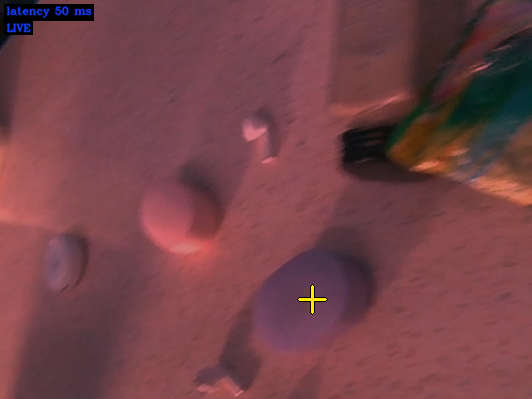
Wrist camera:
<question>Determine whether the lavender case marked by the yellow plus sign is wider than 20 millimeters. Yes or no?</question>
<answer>yes</answer>
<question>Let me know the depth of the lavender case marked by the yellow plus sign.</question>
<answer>236 millimeters</answer>
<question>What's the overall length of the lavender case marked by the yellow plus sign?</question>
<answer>61 millimeters</answer>
